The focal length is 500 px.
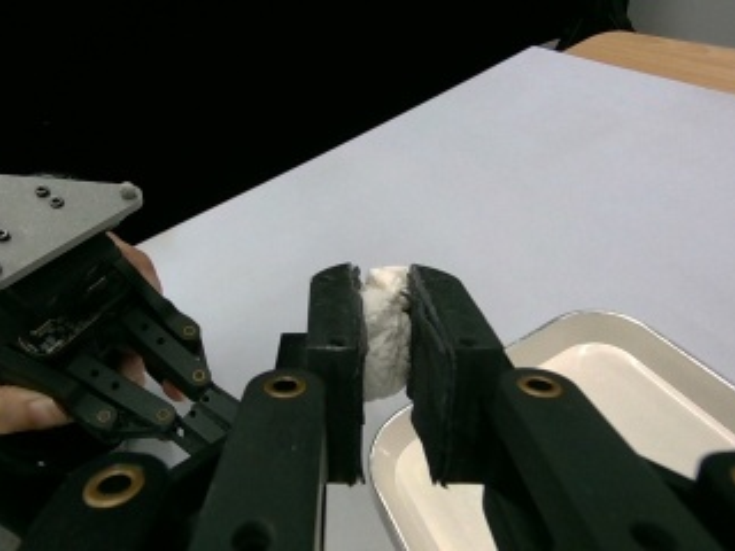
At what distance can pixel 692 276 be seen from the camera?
280mm

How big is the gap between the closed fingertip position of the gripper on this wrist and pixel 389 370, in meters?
0.021

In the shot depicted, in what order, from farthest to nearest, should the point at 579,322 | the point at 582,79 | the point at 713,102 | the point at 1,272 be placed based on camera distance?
the point at 582,79 > the point at 713,102 > the point at 579,322 > the point at 1,272

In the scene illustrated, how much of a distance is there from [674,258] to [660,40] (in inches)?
12.83

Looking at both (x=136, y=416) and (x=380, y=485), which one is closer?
(x=136, y=416)

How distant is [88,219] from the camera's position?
171 mm

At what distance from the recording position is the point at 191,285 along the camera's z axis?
0.415m

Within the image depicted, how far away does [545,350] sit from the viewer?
0.868 ft

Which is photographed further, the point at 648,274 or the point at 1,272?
the point at 648,274

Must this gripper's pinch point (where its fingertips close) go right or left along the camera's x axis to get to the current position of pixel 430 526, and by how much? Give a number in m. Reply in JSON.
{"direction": "right", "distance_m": 0.026}

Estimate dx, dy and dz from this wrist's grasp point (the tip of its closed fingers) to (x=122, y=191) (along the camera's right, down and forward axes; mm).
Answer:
(-93, -38, 67)

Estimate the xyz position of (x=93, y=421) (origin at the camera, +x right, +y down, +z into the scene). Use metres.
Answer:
(-0.108, 0.057, 0.189)

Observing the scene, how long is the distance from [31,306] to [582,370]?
245mm

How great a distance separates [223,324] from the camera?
36.7 centimetres

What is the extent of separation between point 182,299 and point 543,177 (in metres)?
0.300

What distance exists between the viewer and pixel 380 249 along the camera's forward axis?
379mm

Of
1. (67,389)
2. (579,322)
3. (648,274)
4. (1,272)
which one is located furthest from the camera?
(648,274)

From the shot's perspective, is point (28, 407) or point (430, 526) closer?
point (28, 407)

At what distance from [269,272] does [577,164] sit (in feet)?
0.818

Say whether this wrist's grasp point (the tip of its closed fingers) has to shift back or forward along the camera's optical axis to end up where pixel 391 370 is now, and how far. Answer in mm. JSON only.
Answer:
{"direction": "back", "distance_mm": 17}

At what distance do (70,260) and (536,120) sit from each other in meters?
0.392

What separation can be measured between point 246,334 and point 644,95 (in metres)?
0.371

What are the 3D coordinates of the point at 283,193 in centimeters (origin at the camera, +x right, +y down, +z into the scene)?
(-8.3, -8.0, 48.6)

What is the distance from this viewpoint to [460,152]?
17.51 inches

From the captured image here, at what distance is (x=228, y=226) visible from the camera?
470 millimetres

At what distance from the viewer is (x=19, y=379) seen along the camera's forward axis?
189 mm

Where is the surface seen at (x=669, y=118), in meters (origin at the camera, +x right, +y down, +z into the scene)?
(0.227, -0.119, 0.389)
